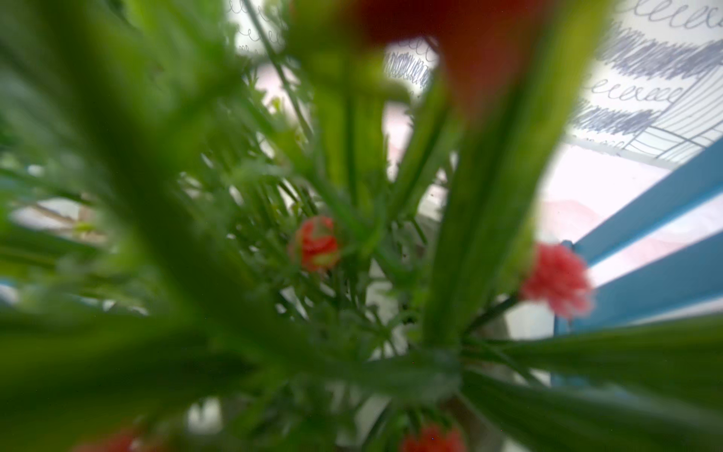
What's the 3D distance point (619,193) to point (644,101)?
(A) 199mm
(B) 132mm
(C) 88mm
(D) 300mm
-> C
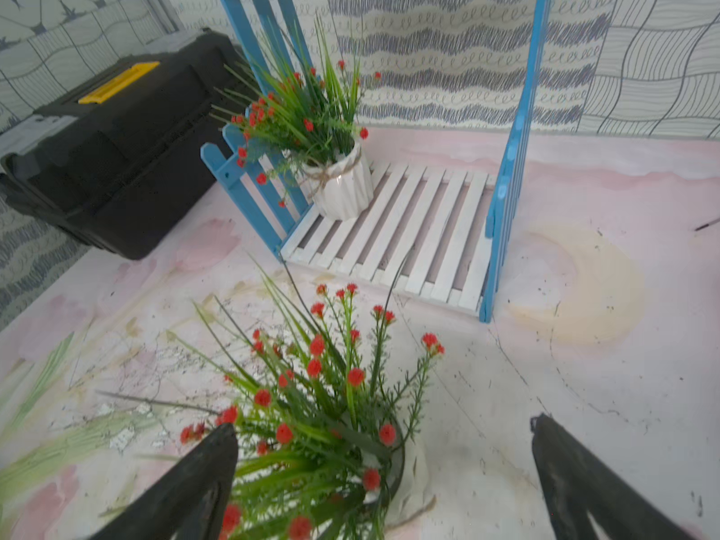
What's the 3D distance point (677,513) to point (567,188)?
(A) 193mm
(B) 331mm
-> B
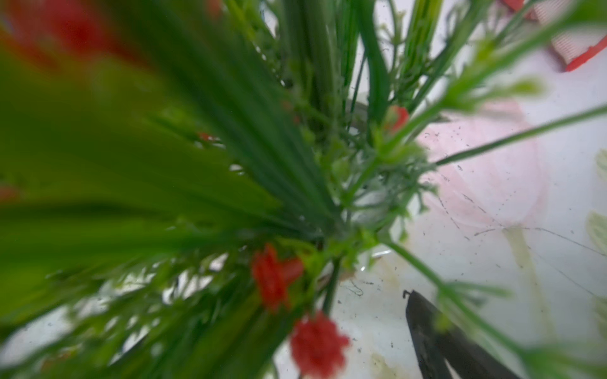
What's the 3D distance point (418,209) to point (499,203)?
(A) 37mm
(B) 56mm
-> B
